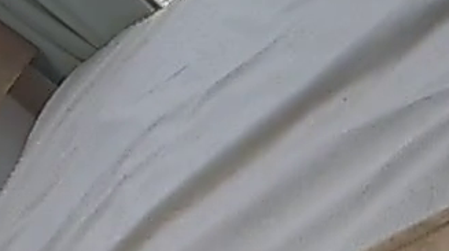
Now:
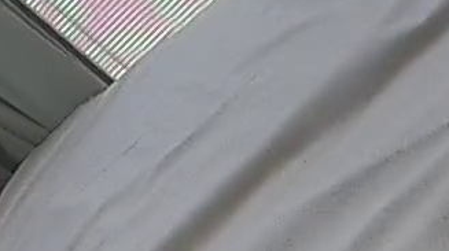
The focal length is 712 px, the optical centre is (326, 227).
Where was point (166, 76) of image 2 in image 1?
[217, 8]
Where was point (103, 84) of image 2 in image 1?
[150, 8]
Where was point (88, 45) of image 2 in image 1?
out of view
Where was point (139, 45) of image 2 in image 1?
out of view
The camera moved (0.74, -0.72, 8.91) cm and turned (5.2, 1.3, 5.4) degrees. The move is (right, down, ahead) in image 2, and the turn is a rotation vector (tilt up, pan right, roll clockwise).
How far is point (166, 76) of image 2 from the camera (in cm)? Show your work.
In image 1: (217, 8)
Lens distortion: too large to triangulate
Estimated depth: about 94.3 cm
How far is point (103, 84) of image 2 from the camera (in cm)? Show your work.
In image 1: (150, 8)
Lens distortion: too large to triangulate
Estimated depth: about 126.3 cm
